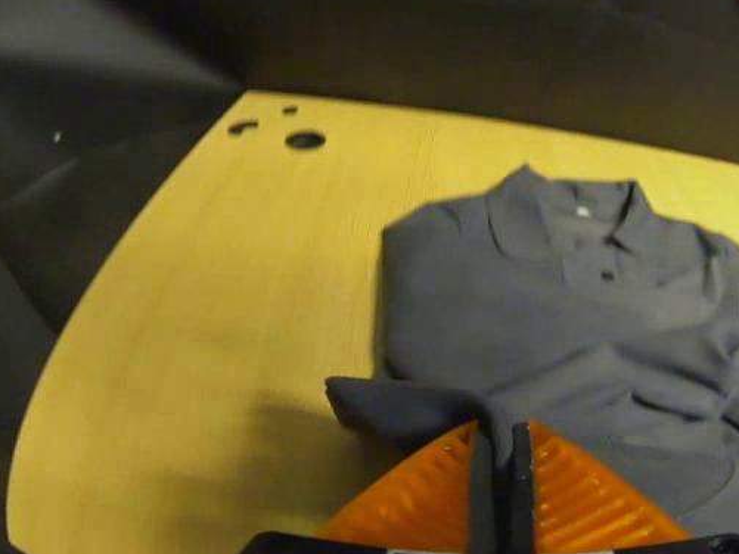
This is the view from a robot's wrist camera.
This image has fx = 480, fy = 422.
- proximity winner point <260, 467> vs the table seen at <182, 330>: Point <260, 467>
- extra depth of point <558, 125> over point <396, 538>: 0.533m
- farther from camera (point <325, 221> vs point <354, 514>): Point <325, 221>
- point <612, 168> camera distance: 0.594m
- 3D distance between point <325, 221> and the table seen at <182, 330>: 0.203m
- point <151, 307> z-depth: 0.407m
